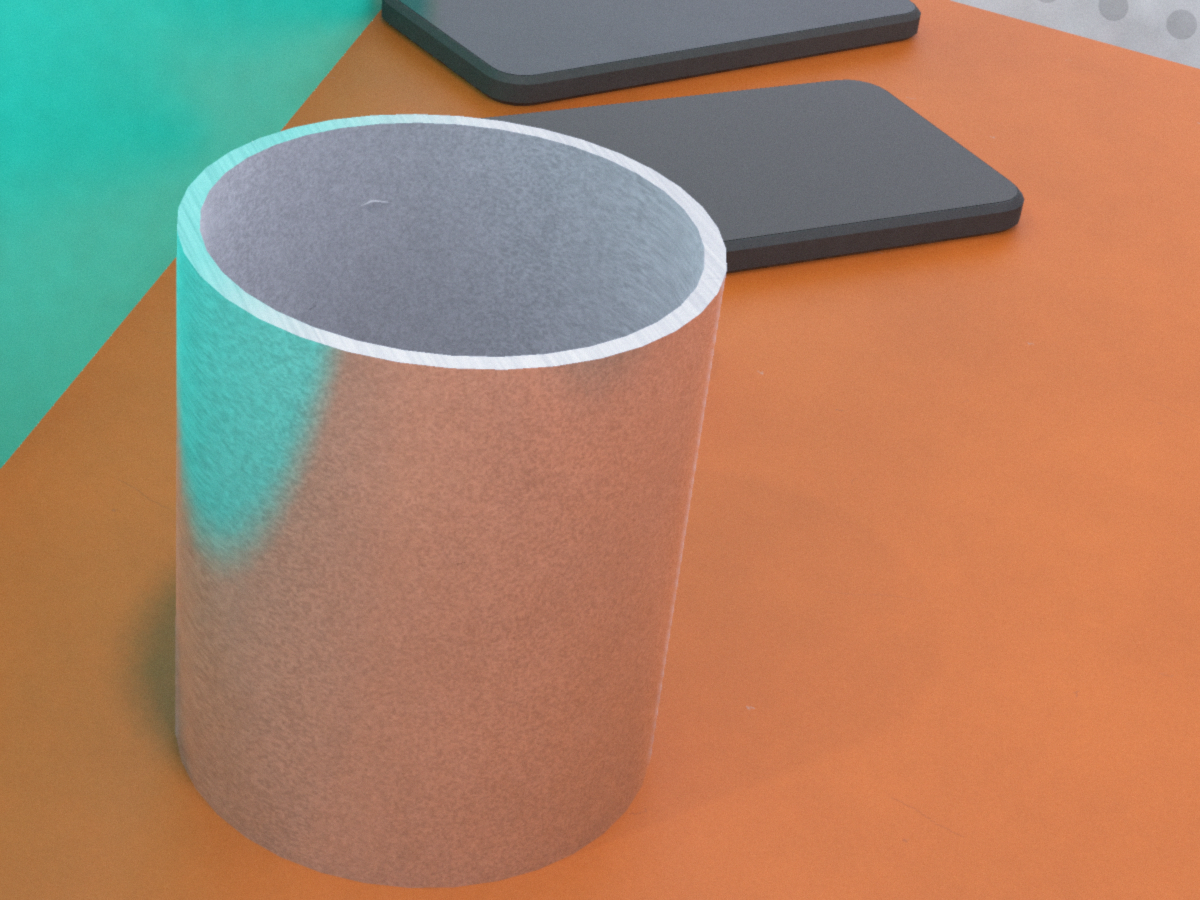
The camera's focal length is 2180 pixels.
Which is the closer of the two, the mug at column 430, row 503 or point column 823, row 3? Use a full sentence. Of the mug at column 430, row 503 and point column 823, row 3, the camera is closer to the mug at column 430, row 503.
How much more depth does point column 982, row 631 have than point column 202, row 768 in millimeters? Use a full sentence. The front-to-back separation from point column 202, row 768 back to point column 982, row 631 is 59 millimeters.
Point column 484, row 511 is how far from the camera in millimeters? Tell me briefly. Point column 484, row 511 sits 279 millimeters from the camera.
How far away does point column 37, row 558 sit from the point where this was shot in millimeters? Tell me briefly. The depth of point column 37, row 558 is 370 millimeters.
